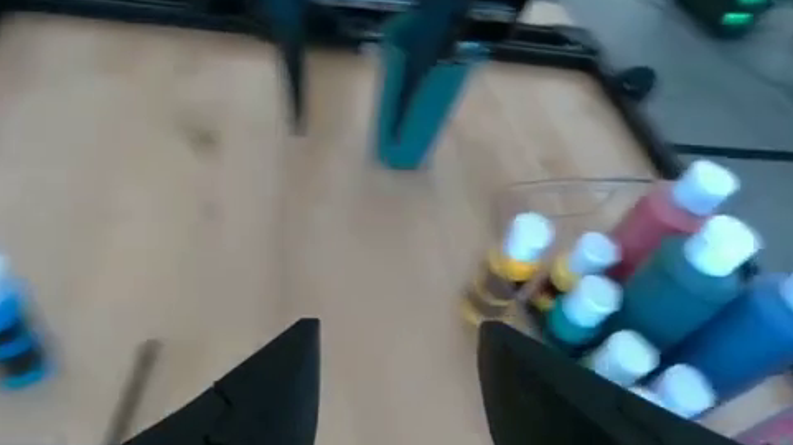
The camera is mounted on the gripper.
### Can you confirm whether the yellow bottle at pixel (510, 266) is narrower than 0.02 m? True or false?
false

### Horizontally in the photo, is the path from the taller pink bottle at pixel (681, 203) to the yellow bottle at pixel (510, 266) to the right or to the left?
left

